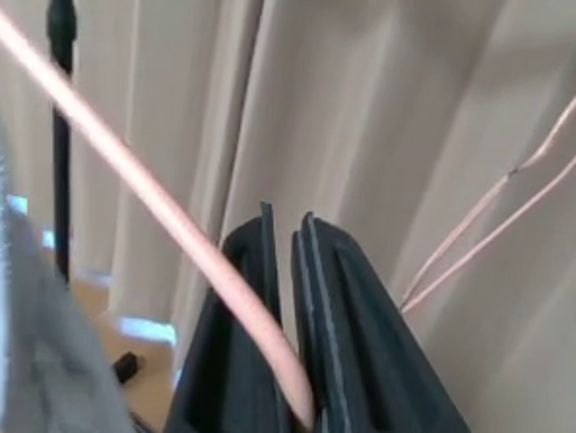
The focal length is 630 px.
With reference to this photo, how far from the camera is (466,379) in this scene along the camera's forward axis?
916 millimetres

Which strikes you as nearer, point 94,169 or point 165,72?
point 165,72

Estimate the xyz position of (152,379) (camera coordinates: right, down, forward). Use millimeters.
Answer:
(-285, 343, 1293)

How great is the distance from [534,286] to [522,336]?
0.078 meters

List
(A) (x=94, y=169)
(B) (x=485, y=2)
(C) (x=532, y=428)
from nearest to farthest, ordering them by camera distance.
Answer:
(B) (x=485, y=2)
(C) (x=532, y=428)
(A) (x=94, y=169)

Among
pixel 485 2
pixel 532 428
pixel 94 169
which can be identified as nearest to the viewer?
pixel 485 2

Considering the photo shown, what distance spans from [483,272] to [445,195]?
12.0 centimetres

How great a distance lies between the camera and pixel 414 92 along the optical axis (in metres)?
0.767

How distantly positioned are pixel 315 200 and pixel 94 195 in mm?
508

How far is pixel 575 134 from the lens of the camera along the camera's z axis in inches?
27.13

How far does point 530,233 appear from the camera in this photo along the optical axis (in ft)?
2.510

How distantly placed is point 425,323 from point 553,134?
0.340 m

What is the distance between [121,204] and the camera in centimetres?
121.9

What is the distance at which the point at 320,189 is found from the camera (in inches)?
36.48

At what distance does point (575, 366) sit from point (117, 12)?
81.9 centimetres

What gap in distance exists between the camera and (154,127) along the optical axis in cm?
101.0

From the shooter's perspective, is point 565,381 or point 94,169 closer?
point 565,381

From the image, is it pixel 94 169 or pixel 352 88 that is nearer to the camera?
pixel 352 88

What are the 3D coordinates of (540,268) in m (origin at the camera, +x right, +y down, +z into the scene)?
(0.299, 0.064, 0.774)

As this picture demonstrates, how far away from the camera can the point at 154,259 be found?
1209 millimetres

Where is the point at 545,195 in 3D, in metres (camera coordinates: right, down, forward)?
(0.288, -0.022, 0.735)

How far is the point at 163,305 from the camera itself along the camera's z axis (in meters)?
1.247

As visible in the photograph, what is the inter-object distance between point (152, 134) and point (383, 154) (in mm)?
394
